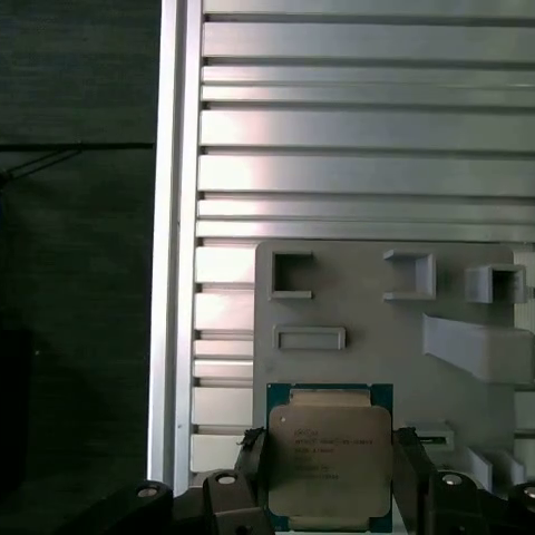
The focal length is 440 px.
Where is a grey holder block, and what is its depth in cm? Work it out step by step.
Position in the image: (494, 353)
Endpoints: (474, 376), (482, 324)
Size in pixels = sqrt((482 - 474)^2 + (376 - 324)^2) = 53 px
Actual size ≈ 2.9 cm
Distance = focal length * actual size / size in pixels = 440 * 2.9 / 53 = 24.1 cm
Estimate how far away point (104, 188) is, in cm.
122.8
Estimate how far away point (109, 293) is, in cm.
120.7
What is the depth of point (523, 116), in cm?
38.3
